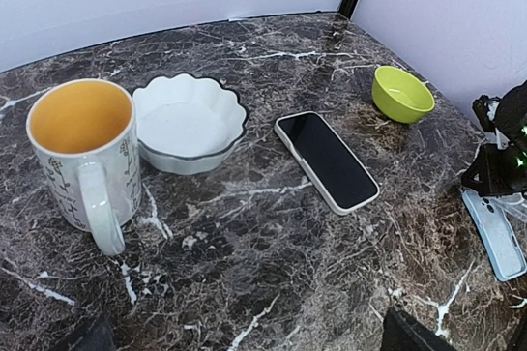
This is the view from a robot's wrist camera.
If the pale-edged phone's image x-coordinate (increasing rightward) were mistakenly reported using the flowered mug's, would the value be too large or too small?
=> Too small
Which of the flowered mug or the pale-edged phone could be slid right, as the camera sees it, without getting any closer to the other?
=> The pale-edged phone
